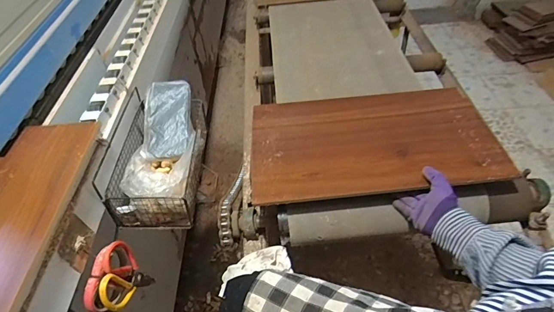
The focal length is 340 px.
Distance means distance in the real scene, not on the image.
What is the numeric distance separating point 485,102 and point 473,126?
1.622 m

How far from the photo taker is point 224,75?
2.359 metres

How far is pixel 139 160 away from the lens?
2.207 ft

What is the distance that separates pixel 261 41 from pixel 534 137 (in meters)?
1.590

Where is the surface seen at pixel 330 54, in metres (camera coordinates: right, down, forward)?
(0.174, -0.332, 1.124)

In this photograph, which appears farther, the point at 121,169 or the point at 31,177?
the point at 121,169

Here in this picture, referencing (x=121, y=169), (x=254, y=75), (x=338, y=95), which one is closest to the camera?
(x=121, y=169)

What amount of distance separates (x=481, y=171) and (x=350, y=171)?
0.247m

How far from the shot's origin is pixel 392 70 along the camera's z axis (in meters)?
1.027

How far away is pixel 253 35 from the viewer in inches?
56.76

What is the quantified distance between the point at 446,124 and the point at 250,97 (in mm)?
586

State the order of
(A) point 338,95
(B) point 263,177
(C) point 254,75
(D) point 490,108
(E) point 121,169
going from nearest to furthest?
(E) point 121,169, (B) point 263,177, (A) point 338,95, (C) point 254,75, (D) point 490,108

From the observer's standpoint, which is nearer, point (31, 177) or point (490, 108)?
point (31, 177)

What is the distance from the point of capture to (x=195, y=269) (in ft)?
4.634

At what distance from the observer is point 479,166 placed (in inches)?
26.35

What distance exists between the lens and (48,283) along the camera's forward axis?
0.429 metres

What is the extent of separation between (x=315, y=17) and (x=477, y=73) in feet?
5.269

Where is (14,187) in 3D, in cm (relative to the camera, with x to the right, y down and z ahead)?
(-37.2, 4.5, 48.5)

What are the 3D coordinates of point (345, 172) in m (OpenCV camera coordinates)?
(0.137, 0.032, 0.679)

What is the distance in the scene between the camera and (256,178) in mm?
691

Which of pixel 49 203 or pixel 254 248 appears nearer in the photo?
pixel 49 203

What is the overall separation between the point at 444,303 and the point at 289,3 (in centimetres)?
130.9

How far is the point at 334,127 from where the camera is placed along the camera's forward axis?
2.538 feet
